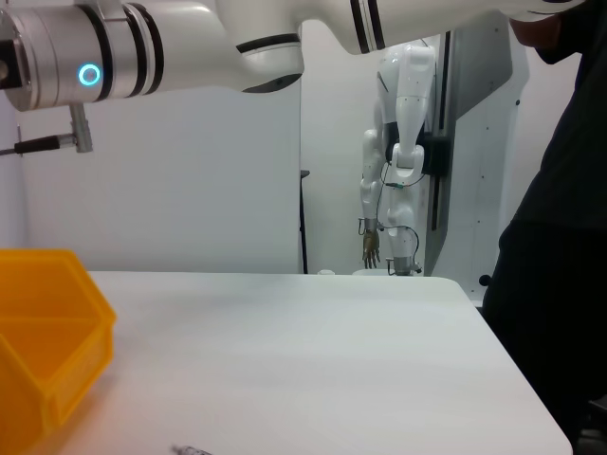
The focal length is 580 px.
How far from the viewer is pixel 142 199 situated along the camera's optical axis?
846 mm

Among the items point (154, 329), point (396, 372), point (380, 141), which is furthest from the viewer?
point (380, 141)

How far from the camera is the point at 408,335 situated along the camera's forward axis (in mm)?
621

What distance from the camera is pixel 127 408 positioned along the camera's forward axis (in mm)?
476

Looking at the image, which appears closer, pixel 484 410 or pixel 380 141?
pixel 484 410

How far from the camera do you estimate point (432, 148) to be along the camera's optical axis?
2.02 m

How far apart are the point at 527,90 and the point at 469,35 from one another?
0.95m

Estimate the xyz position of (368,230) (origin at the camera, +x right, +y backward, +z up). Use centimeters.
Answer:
(30.8, -249.0, -0.5)

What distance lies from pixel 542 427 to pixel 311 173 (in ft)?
7.45

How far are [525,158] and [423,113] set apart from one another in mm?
1156

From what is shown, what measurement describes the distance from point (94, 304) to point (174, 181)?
0.36m

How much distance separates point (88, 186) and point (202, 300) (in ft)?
0.89

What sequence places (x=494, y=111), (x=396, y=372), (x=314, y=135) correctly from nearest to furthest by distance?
1. (x=396, y=372)
2. (x=494, y=111)
3. (x=314, y=135)

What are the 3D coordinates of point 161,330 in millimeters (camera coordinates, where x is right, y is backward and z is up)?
(-146, -628, -109)

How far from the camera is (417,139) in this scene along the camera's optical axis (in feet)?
6.61

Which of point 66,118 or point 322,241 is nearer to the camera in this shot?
point 66,118

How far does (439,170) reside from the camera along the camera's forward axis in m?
2.03

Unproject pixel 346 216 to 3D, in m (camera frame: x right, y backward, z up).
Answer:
(0.233, -2.701, 0.061)

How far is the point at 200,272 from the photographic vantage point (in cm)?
82.7

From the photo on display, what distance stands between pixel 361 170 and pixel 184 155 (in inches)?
73.96

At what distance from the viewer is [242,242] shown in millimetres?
854

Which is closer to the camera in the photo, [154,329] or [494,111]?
[154,329]

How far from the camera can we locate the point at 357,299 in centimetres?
72.7
